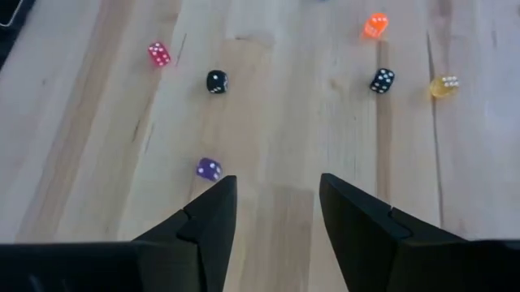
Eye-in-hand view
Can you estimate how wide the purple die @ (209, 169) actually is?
roughly 18 millimetres
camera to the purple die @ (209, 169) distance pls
roughly 185 millimetres
